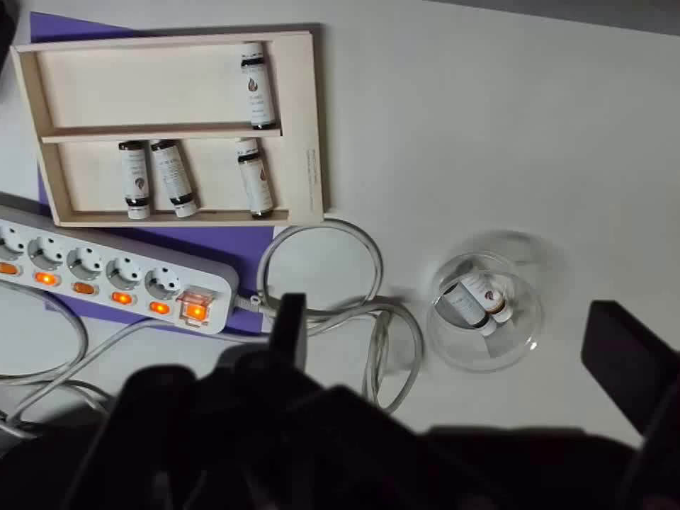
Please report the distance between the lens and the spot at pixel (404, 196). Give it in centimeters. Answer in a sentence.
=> From the lens, the spot at pixel (404, 196) is about 55.4 centimeters away.
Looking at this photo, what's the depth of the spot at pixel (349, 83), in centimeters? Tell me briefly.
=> The spot at pixel (349, 83) sits 51.6 centimeters from the camera.
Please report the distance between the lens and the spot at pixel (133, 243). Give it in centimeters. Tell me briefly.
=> The depth of the spot at pixel (133, 243) is 57.3 centimeters.
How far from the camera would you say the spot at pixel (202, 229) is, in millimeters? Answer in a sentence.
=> Seen from the camera, the spot at pixel (202, 229) lies at a depth of 579 millimeters.
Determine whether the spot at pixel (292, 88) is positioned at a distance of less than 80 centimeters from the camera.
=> Yes
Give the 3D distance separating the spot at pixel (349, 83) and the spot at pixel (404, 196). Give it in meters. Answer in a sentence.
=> Measured point to point, the spot at pixel (349, 83) and the spot at pixel (404, 196) are 0.129 meters apart.
